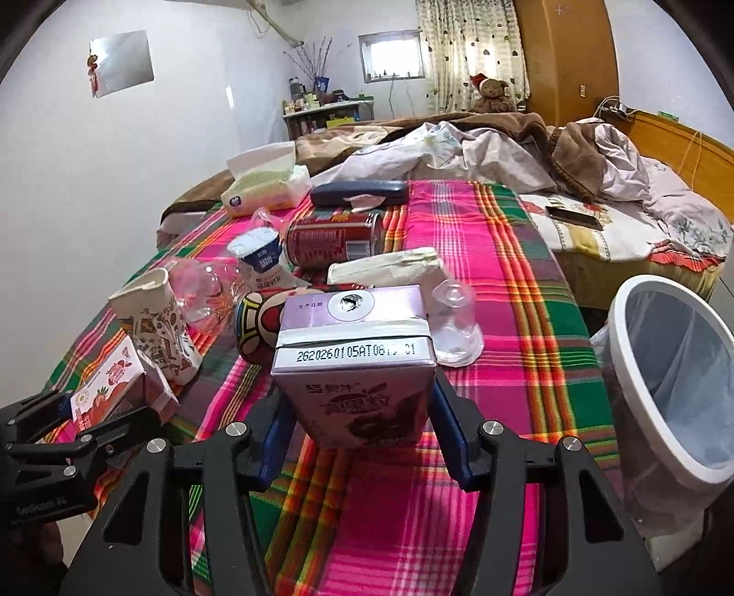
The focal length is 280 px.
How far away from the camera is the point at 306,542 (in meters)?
0.10

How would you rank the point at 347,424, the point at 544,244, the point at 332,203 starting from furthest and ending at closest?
the point at 332,203, the point at 544,244, the point at 347,424

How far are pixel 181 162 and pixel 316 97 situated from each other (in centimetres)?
148.6

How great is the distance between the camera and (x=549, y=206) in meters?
0.59

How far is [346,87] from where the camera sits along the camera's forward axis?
209.7 cm

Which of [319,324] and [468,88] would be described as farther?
[468,88]

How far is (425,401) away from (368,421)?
23 mm

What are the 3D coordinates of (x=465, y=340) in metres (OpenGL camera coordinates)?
(0.071, -0.024, -0.180)

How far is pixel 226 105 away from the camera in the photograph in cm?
141.5

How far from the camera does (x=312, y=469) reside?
0.425 ft

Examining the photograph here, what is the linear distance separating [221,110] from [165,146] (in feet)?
1.80

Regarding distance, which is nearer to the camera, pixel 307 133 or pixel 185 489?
pixel 185 489

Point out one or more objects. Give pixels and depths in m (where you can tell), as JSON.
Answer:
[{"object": "purple milk carton", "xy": [354, 362], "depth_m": 0.079}, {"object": "patterned paper cup", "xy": [158, 322], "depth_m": 0.155}, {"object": "yogurt cup", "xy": [261, 257], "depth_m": 0.208}, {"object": "tissue pack", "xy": [264, 188], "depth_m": 0.403}, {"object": "crushed clear bottle", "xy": [207, 289]}, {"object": "red can", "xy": [334, 239], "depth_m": 0.237}]

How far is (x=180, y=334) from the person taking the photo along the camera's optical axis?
0.572 feet

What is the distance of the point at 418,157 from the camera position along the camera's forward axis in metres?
0.60

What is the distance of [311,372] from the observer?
3.10 inches

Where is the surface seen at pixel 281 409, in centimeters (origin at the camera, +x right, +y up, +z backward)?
(-2.6, -3.5, -8.8)

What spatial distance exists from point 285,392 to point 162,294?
4.86 inches
